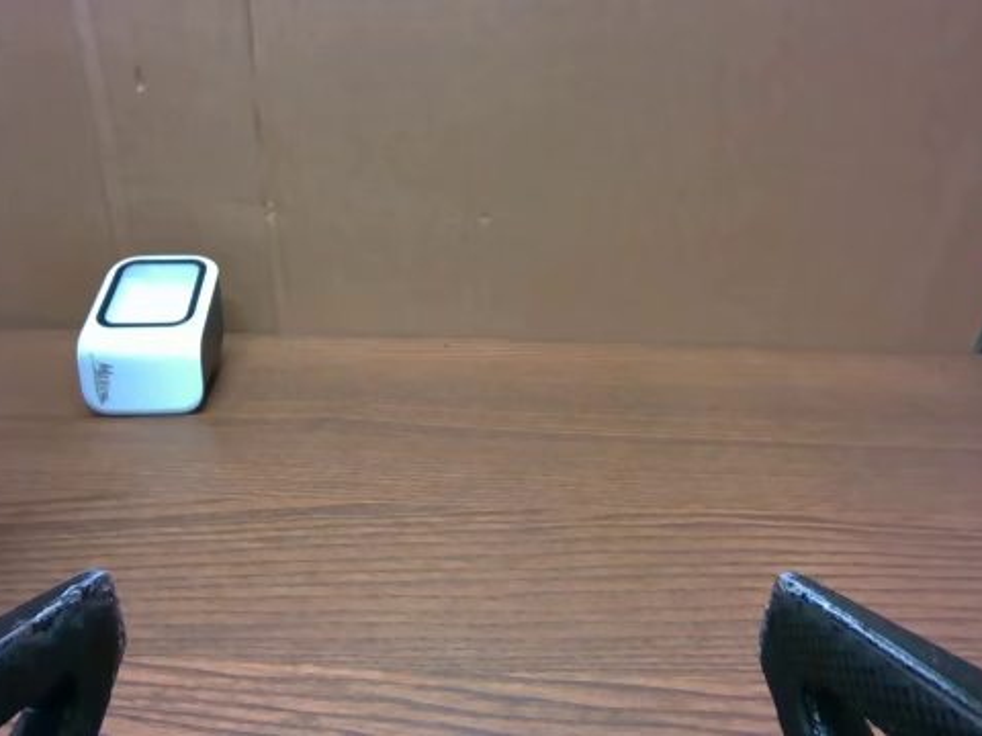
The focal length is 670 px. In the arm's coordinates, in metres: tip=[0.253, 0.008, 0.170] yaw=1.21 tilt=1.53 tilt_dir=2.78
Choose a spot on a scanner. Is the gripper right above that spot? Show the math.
Scanner: at (150, 334)
Where the gripper would land: below the picture
Offset right in the picture ≈ -0.213 m
Offset up in the picture ≈ 0.375 m
Picture right, in the arm's axes = (cos(yaw), sin(yaw)) = (cos(1.21), sin(1.21)) = (0.353, 0.936)
Picture up, in the arm's axes = (-sin(yaw), cos(yaw)) = (-0.936, 0.353)
Move = offset right * picture right + offset up * picture up = -0.213 * (0.353, 0.936) + 0.375 * (-0.936, 0.353) = (-0.426, -0.067) m
Target = tip + move = (0.253, 0.008) + (-0.426, -0.067) = (-0.173, -0.059) m
Distance to move = sqrt((-0.426)^2 + (-0.067)^2) = 0.431 m
Lined up (within 0.02 m)? 0.431 >= 0.02, so no
